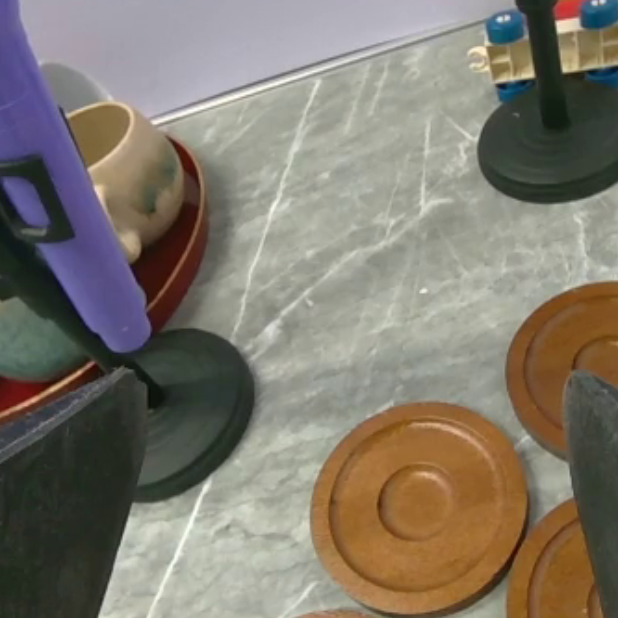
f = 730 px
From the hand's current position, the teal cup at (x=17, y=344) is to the left.
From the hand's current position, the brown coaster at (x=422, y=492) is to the right.
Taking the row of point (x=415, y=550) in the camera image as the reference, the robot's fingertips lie above it.
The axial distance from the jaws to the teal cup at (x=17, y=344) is 18.1 centimeters.
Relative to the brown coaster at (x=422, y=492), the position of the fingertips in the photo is higher.
